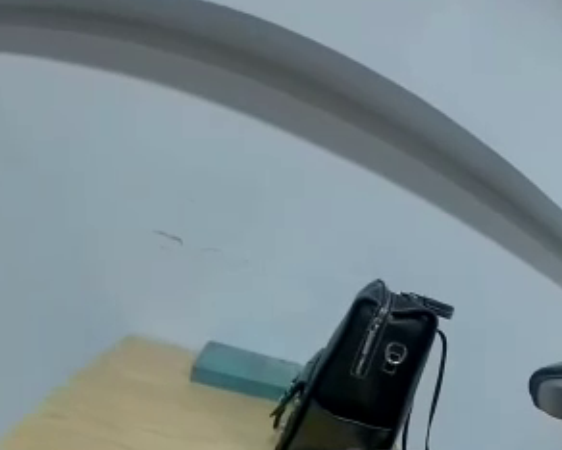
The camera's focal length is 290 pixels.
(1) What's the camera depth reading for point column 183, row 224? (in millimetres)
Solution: 718 millimetres
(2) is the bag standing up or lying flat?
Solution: it's standing upright, though it looks tilted in the photo.
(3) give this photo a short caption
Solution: black bag and teal box on a wooden surface
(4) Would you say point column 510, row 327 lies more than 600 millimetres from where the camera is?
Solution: Yes
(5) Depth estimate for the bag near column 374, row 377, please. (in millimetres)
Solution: 274 millimetres
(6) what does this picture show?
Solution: a black bag and a flat teal box sit on a light wooden surface against a pale wall, with a grey curved band crossing the top of the view.
